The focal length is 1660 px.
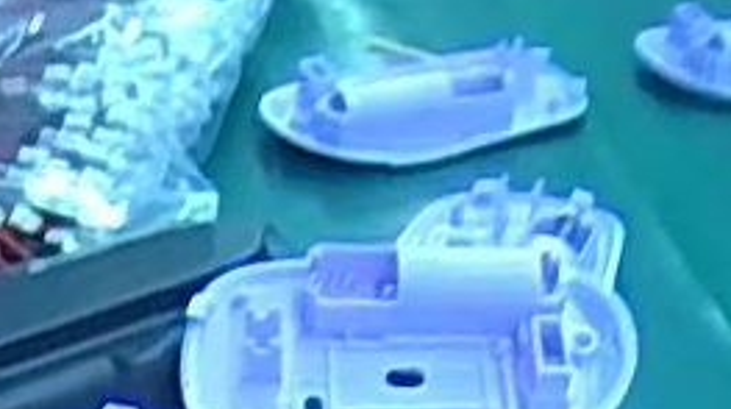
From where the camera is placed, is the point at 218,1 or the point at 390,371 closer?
the point at 390,371

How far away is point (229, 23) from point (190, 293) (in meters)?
0.14

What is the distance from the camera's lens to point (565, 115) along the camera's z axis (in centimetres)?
49.0

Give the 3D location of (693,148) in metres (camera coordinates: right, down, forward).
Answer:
(0.096, -0.016, 0.496)

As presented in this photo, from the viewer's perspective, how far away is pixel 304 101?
1.617ft

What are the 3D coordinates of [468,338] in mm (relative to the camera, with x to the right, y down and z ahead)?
(22, 29, 363)

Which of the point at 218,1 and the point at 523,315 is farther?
the point at 218,1

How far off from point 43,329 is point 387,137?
13.1cm

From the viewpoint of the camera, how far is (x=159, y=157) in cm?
43.0

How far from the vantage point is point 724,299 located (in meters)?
0.42

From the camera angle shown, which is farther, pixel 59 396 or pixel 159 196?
pixel 159 196

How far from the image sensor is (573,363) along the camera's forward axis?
0.36 metres

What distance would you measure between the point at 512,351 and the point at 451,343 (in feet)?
0.04

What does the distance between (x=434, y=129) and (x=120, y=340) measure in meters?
0.13

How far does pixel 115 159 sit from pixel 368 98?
82 mm

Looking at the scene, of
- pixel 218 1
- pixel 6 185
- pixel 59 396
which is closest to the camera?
pixel 59 396

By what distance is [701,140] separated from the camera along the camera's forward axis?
0.50 m

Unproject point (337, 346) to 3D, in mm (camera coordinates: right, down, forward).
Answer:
(-6, 31, 365)

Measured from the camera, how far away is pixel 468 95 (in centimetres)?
47.2

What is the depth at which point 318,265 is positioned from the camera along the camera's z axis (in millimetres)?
370

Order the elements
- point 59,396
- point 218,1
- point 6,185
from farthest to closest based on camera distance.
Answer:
1. point 218,1
2. point 6,185
3. point 59,396

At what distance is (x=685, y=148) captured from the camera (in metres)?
0.50

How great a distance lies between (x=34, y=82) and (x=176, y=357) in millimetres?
113
